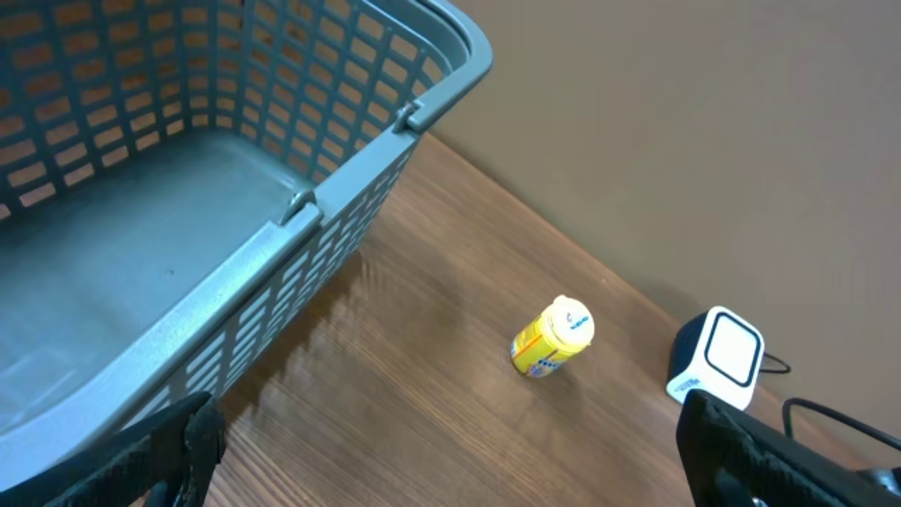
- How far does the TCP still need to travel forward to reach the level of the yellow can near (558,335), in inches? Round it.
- The remaining forward travel before the fingers are even with the yellow can near (558,335) is 12 inches.
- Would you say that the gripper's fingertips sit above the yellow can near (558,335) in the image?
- No.
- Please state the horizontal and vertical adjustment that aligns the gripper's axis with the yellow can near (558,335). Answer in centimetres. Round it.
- The in-plane displacement from the gripper axis to the yellow can near (558,335) amounts to 11 centimetres to the right and 21 centimetres down.
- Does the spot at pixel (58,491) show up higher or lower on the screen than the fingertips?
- In the image, the spot at pixel (58,491) appears lower than the fingertips.
